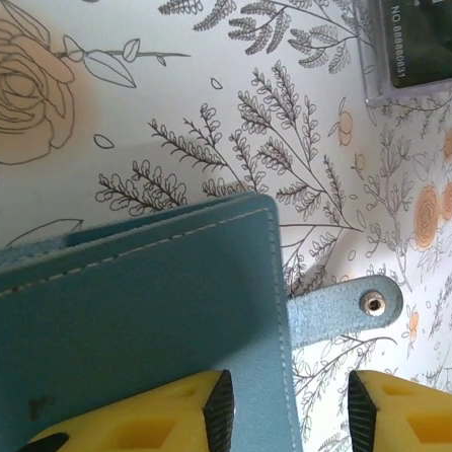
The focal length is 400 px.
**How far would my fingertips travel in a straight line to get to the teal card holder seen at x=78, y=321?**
50 mm

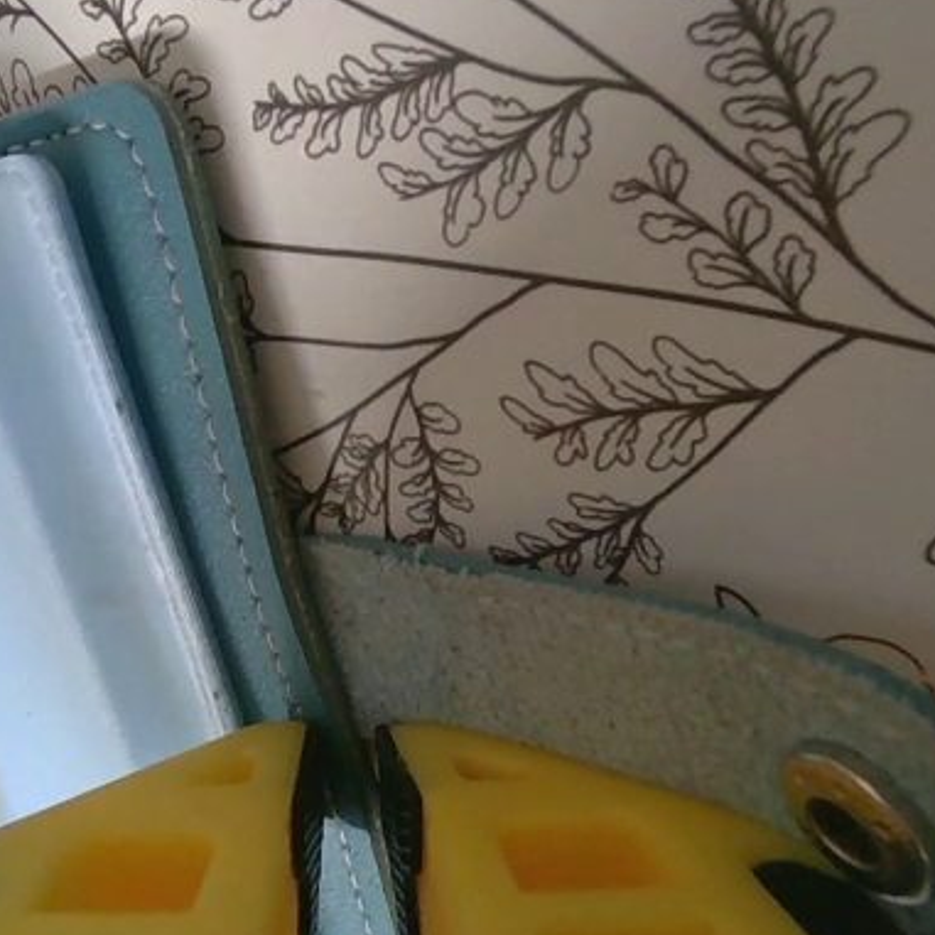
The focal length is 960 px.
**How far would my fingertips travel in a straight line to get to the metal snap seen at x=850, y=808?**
43 mm

